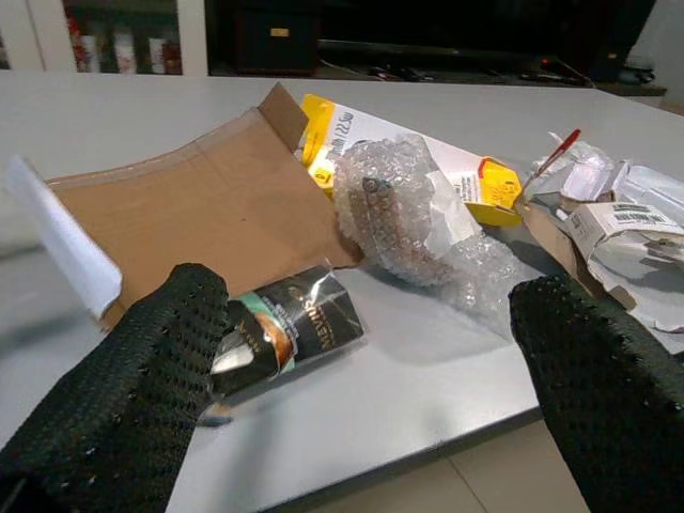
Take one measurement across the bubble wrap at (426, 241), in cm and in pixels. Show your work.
Real size ≈ 5.6 cm
Endpoints: (391, 272), (466, 207)
Apparent size = √((466 − 391)² + (272 − 207)²) = 99 px
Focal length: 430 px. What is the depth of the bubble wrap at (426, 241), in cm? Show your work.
Depth = focal length × real size / apparent size = 430 × 5.6 / 99 = 24.3 cm
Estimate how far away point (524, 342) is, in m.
0.09
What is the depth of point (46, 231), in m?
0.17
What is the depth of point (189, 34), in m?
0.96
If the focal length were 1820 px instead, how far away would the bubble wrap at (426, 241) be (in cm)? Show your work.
Depth = focal length × real size / apparent size = 1820 × 5.6 / 99 = 102.9 cm
